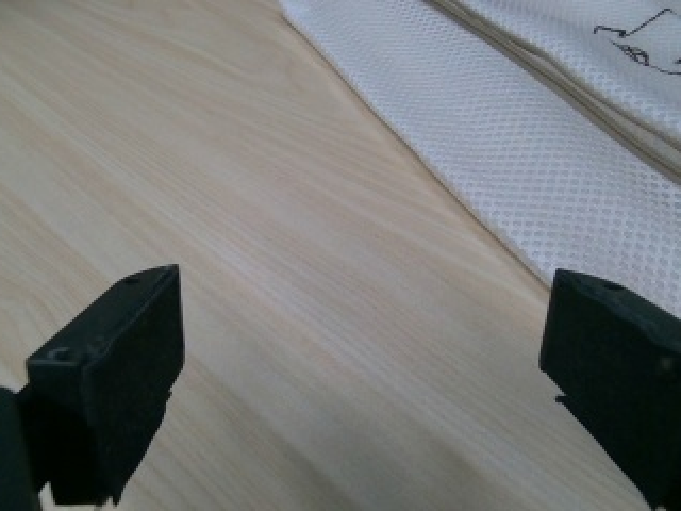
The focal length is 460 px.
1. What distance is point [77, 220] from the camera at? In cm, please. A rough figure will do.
17 centimetres
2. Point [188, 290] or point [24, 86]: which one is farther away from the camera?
point [24, 86]
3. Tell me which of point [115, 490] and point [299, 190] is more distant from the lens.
point [299, 190]
